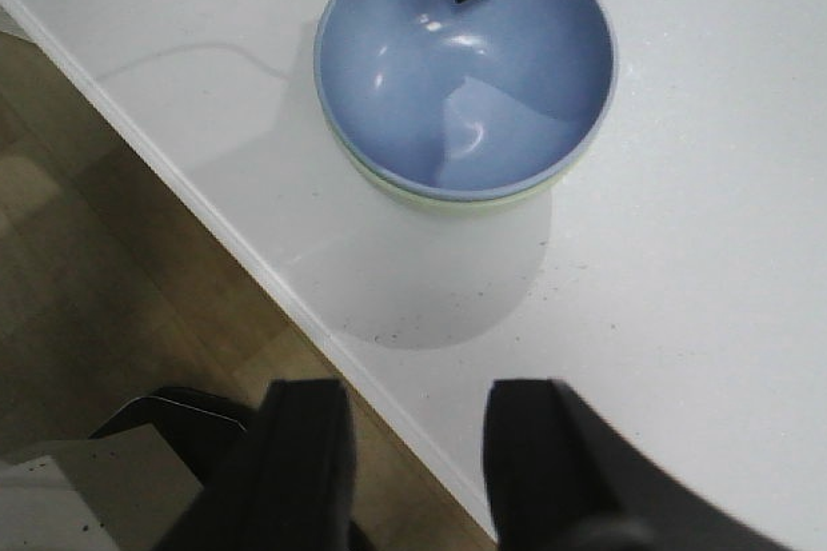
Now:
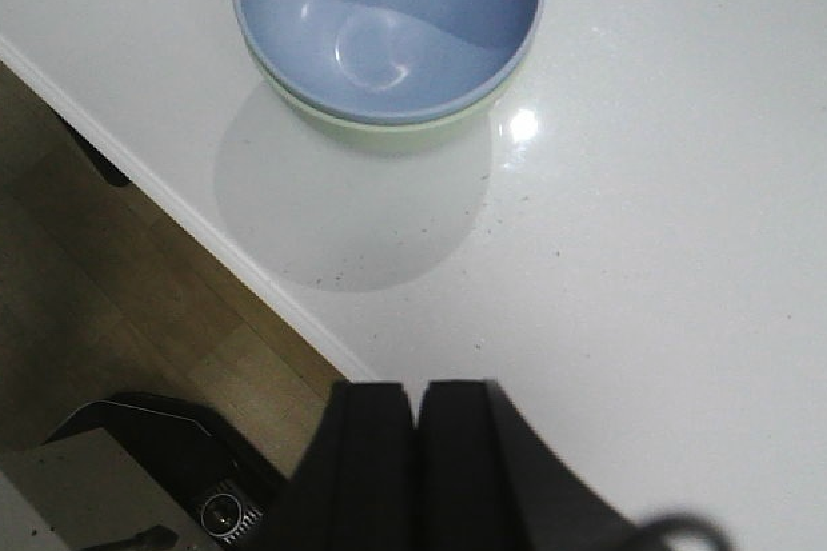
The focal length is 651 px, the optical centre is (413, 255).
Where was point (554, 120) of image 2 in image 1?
[616, 190]
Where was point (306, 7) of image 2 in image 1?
[380, 76]
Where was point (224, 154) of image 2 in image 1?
[294, 205]
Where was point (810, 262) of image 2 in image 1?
out of view
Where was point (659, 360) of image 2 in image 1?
[709, 444]
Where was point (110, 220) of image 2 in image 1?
[168, 219]
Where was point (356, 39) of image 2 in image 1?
[426, 100]
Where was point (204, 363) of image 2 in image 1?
[249, 364]
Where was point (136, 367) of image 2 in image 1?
[185, 363]
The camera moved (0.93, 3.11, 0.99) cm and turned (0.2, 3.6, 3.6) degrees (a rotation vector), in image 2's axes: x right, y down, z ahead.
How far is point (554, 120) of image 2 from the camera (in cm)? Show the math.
In image 1: (616, 190)
Lens distortion: small
Without the rotation = (616, 190) rotated by (-0.2, -3.6, -3.6) degrees = (568, 182)
Parallax in y = 182 - 120 = 62 px
Pixels from centre = 182 - 255 = -73 px
Depth = (focal length × move down - pixels from centre × move ahead) / parallax = (651 × 3.11 - (-73) × 0.99) / 62 = (2024.61 - (-72.27)) / 62 = 2096.88 / 62 = 33.8 cm
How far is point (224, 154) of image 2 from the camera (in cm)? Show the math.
In image 1: (294, 205)
Lens distortion: small
Without the rotation = (294, 205) rotated by (-0.2, -3.6, -3.6) degrees = (248, 216)
Parallax in y = 216 - 154 = 62 px
Pixels from centre = 216 - 255 = -39 px
Depth = (focal length × move down - pixels from centre × move ahead) / parallax = (651 × 3.11 - (-39) × 0.99) / 62 = (2024.61 - (-38.61)) / 62 = 2063.22 / 62 = 33.3 cm
